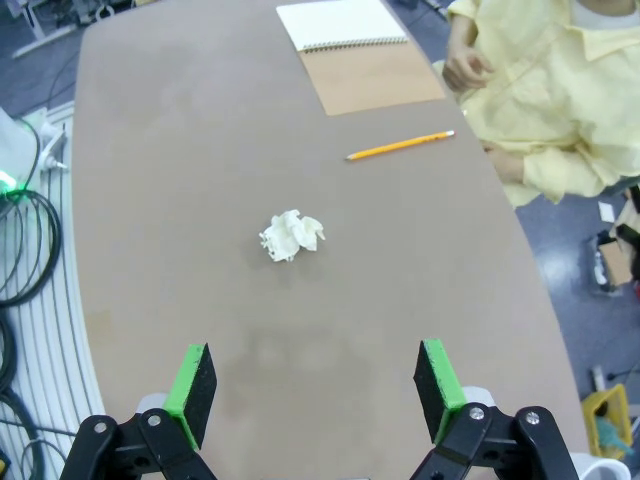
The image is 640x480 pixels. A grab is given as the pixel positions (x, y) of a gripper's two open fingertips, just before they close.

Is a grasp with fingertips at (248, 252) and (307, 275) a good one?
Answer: No

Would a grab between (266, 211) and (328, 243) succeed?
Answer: Yes

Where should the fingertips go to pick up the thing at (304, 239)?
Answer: [[264, 223], [320, 250]]

